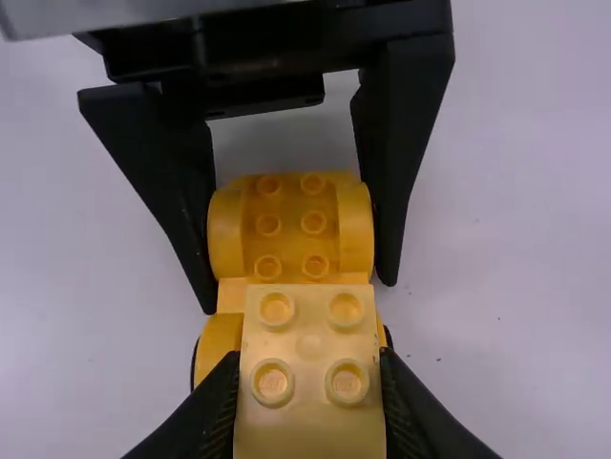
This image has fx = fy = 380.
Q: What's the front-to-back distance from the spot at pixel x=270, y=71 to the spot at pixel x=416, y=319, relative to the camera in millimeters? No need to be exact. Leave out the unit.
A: 33
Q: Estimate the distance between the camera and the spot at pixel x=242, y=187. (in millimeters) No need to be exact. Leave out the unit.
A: 129
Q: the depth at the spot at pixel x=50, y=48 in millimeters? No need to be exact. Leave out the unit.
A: 216
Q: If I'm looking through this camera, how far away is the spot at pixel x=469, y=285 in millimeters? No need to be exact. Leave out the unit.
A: 147
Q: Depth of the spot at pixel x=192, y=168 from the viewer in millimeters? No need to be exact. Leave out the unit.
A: 116
